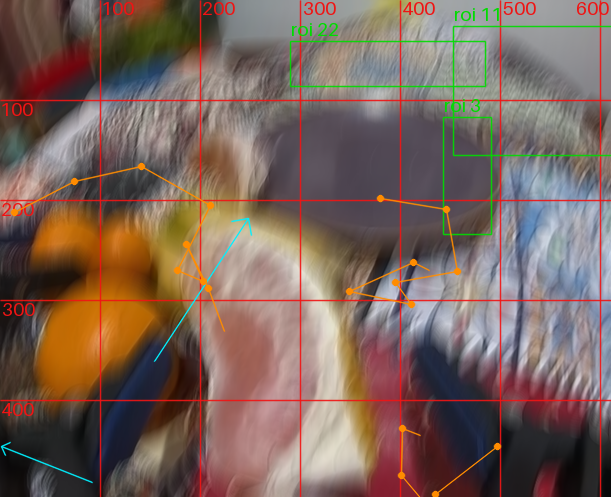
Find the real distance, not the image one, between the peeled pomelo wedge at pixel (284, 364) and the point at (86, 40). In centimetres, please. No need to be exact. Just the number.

189

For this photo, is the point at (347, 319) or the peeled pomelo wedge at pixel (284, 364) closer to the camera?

peeled pomelo wedge at pixel (284, 364)

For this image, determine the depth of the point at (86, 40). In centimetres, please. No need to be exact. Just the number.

123

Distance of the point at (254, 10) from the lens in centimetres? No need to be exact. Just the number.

133

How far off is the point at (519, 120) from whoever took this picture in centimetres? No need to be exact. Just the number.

35

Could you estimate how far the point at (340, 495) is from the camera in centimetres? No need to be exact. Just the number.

10

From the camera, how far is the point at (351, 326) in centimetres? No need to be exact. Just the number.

16

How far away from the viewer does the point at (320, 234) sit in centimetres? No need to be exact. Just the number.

19

